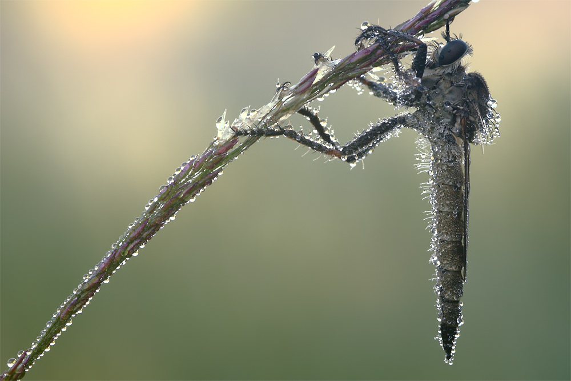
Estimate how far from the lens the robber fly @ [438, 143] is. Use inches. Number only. 1.5
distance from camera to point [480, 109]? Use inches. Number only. 1.5
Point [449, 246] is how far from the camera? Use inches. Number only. 1.5
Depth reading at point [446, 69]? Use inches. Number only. 1.5
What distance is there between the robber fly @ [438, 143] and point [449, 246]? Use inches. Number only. 0.3
